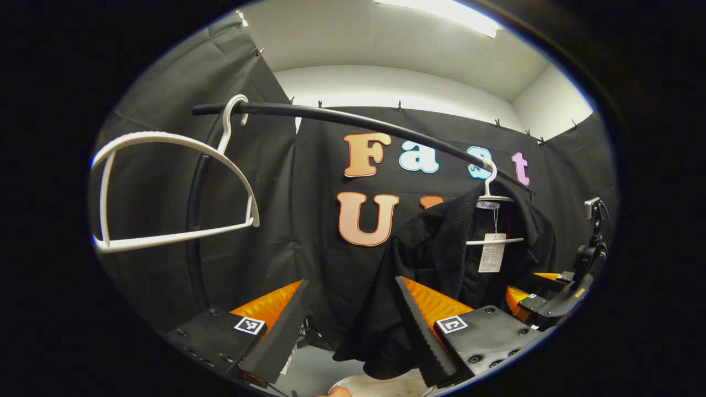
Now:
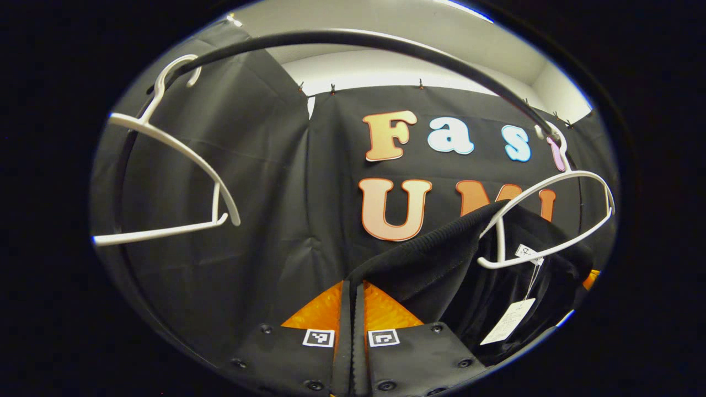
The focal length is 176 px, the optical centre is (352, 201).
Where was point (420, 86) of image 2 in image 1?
[398, 109]
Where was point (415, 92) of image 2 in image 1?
[393, 114]
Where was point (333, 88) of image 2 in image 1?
[320, 105]
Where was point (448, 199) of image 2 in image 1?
[412, 211]
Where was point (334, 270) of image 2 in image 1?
[312, 271]
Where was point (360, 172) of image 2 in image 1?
[339, 186]
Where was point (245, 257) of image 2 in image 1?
[239, 256]
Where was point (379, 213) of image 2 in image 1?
[353, 222]
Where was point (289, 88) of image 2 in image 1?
[281, 103]
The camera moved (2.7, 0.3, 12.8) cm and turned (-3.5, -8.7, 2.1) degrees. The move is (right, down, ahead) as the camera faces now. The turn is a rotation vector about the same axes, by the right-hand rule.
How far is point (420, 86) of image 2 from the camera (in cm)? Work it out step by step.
Same point in image 1: (398, 109)
Lens distortion: too large to triangulate
Estimated depth ≈ 83.7 cm
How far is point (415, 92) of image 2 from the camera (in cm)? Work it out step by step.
Same point in image 1: (393, 114)
Lens distortion: too large to triangulate
Estimated depth ≈ 83.9 cm
